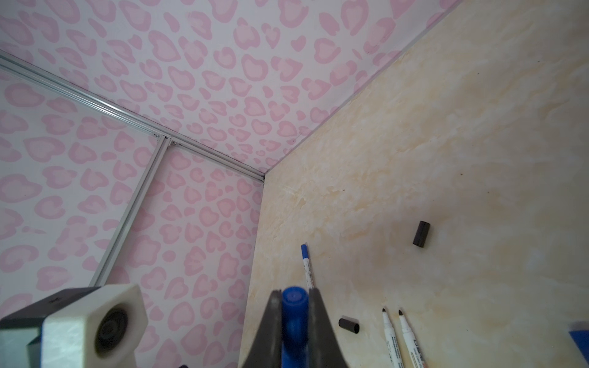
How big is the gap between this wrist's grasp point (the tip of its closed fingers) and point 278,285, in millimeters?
501

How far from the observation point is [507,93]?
275mm

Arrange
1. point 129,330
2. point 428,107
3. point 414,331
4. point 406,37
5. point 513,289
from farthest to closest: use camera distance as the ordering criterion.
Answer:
point 406,37 > point 428,107 > point 414,331 > point 513,289 > point 129,330

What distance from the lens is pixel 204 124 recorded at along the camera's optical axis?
73.6 centimetres

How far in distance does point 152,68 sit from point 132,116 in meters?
0.212

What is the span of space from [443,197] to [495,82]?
0.551 feet

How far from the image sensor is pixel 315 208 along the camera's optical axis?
53.3 cm

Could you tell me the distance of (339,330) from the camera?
362mm

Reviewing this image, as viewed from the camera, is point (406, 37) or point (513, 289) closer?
point (513, 289)

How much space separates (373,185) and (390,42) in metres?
0.327

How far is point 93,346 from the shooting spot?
0.297 ft

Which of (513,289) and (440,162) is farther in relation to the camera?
(440,162)

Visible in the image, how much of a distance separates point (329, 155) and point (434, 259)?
13.23 inches

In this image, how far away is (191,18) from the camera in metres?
0.476

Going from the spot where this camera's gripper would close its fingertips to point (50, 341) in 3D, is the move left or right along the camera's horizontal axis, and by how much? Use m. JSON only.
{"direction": "left", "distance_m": 0.102}

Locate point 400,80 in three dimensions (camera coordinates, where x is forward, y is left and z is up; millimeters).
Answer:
(439, -230, 208)

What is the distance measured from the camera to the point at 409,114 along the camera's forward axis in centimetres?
39.1

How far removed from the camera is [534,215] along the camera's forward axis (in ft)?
0.720

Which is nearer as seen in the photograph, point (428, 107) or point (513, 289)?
point (513, 289)

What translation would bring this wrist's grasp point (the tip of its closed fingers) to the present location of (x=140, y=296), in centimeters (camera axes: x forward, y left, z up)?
(2.2, 8.5, -0.9)

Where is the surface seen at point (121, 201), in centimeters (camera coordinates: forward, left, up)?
(63.2, 52.7, -4.8)

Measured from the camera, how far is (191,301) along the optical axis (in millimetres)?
650

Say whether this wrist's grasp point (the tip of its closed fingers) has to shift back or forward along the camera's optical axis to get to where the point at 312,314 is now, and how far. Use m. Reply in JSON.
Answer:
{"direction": "back", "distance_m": 0.018}

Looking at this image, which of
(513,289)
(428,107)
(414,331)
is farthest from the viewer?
(428,107)

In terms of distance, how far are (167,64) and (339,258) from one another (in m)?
0.648

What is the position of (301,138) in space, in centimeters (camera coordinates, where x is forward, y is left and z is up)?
(75.4, -3.2, 15.9)

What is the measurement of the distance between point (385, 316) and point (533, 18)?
17.10 inches
